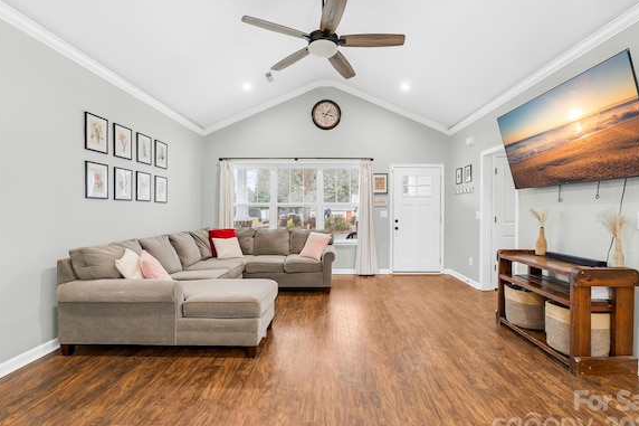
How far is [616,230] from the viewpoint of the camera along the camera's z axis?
2.30 metres

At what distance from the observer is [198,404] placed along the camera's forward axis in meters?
1.99

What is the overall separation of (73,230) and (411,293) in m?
3.96

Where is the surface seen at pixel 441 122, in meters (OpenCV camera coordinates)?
(2.18, -1.60, 5.83)

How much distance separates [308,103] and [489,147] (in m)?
3.19

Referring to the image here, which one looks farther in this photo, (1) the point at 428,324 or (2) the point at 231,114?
(2) the point at 231,114

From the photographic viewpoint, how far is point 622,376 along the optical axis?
222cm

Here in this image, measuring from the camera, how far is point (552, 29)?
9.20 ft

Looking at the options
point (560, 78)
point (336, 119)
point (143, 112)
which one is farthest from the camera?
point (336, 119)

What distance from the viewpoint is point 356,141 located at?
6.07 metres

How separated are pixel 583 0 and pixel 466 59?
4.43 ft

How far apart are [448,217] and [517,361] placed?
3.71m

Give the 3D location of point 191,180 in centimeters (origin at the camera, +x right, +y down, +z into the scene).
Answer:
(-216, -55, 573)

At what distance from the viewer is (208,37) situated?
3599 millimetres

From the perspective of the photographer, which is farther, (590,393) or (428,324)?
(428,324)

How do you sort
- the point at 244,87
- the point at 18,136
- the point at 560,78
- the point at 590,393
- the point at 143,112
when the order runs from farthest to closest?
the point at 244,87
the point at 143,112
the point at 560,78
the point at 18,136
the point at 590,393

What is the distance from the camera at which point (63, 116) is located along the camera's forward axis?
2.99 m

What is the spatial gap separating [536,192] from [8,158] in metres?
4.65

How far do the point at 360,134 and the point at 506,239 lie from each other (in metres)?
3.00

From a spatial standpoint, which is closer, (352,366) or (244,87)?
(352,366)

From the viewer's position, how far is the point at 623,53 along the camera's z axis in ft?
6.86

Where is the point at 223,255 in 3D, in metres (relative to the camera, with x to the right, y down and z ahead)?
(-1.43, 0.64, 5.04)

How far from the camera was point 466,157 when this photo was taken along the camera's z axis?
5.26m
